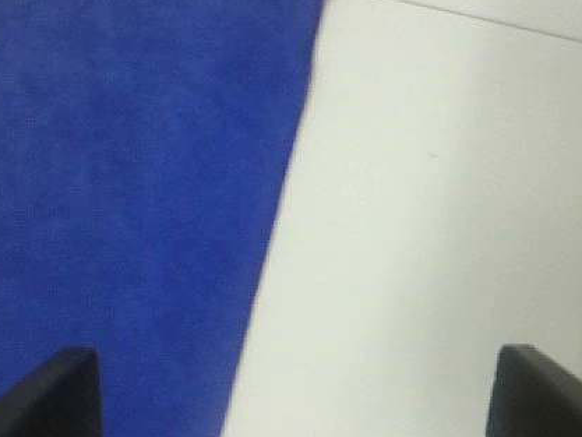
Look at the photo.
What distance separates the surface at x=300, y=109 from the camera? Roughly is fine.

41 cm.

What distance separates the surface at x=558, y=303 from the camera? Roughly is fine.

39 cm.

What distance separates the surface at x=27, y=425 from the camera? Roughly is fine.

9 cm.

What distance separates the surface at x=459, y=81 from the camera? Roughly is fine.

41 cm.

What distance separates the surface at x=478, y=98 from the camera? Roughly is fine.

41 cm.

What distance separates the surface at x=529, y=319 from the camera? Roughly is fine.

39 cm.

